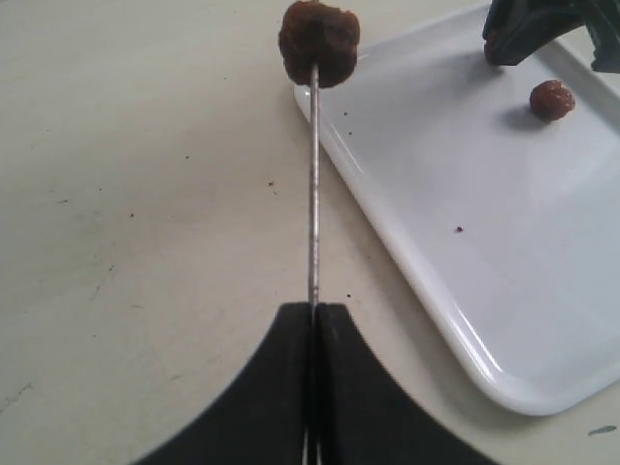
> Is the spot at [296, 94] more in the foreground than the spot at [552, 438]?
Nope.
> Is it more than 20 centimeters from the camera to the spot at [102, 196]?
Yep.
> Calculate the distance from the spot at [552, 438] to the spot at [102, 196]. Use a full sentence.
Going straight from the spot at [552, 438] to the spot at [102, 196] covers 27.6 centimeters.
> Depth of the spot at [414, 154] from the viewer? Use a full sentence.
The photo places the spot at [414, 154] at a depth of 31.5 centimeters.
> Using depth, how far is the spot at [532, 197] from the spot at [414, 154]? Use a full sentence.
The distance from the spot at [532, 197] to the spot at [414, 154] is 7.3 centimeters.
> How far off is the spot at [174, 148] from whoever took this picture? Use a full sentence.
From the viewpoint of this photo, the spot at [174, 148] is 32.7 centimeters away.
